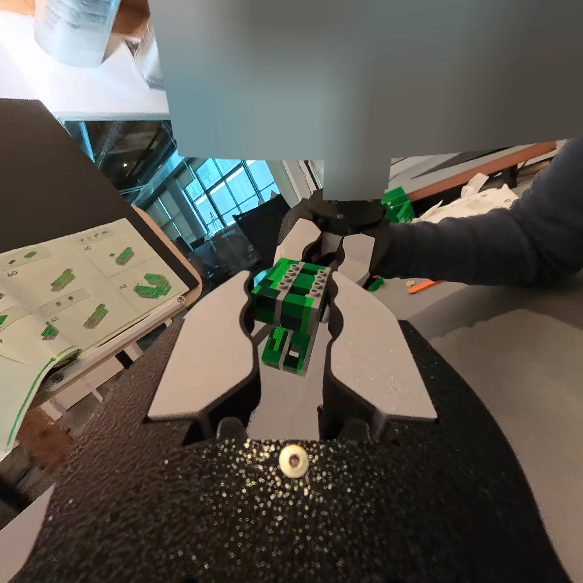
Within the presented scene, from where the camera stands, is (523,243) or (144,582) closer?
(144,582)

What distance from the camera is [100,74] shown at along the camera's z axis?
2.350m

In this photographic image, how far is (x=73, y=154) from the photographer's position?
0.447m

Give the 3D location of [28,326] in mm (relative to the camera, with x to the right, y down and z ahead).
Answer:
(-305, 40, 283)

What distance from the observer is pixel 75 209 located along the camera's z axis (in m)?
0.412

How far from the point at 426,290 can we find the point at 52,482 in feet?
8.334

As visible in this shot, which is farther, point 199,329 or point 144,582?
point 199,329

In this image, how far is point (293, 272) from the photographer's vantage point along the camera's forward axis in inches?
5.35

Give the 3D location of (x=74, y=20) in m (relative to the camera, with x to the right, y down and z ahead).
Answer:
(-1.663, -2.075, 1.875)

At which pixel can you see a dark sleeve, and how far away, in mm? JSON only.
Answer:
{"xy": [473, 246], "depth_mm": 282}

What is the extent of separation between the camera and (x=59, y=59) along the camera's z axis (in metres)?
2.098

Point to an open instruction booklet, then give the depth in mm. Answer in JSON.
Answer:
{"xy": [79, 284], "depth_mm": 370}

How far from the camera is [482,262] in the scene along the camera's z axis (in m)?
0.286

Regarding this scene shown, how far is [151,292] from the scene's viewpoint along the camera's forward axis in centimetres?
42.7

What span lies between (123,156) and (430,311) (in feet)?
19.012

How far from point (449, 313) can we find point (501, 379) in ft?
0.413

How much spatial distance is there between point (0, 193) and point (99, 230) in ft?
0.399

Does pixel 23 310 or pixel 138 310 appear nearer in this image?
pixel 23 310

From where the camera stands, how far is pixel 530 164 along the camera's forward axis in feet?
2.245
